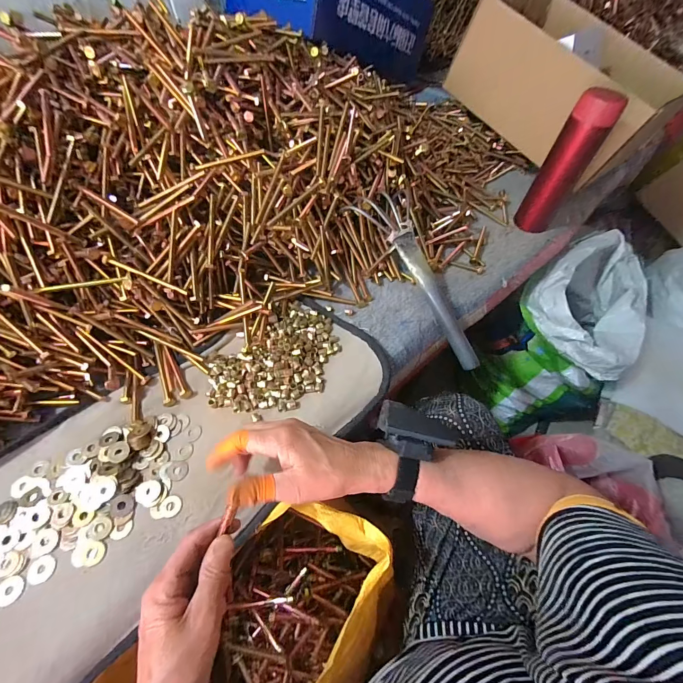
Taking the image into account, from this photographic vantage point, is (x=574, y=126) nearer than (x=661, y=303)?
Yes

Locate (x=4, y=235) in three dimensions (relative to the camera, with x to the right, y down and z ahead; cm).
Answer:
(-38.8, -12.1, 37.9)

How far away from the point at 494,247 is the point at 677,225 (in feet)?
3.102

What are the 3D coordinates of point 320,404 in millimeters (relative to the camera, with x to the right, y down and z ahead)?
(-27, 79, 417)

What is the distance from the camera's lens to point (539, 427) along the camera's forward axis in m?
0.958

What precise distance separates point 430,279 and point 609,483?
513 mm

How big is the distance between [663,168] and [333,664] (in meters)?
1.506

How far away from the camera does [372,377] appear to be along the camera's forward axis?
43.3 cm

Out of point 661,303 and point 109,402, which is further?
point 661,303

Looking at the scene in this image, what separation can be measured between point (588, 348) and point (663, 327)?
1.196 feet

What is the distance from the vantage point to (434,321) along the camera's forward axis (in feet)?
1.596

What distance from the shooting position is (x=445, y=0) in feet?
3.541

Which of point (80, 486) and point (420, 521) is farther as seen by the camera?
point (420, 521)

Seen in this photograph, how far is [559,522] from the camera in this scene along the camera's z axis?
285 mm

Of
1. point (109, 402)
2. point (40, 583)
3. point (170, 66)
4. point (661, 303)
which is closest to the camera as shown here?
point (40, 583)

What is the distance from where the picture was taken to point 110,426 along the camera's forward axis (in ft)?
1.303

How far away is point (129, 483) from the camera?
36.3cm

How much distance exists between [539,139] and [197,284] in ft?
2.219

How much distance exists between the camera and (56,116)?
39.9 centimetres

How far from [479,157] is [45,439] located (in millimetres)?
883

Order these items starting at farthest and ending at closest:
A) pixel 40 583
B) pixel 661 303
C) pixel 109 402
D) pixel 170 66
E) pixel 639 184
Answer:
pixel 639 184 > pixel 661 303 > pixel 170 66 > pixel 109 402 > pixel 40 583

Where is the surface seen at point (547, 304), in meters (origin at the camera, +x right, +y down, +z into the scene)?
(0.374, -0.067, 0.599)

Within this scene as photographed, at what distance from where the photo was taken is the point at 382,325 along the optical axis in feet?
1.573
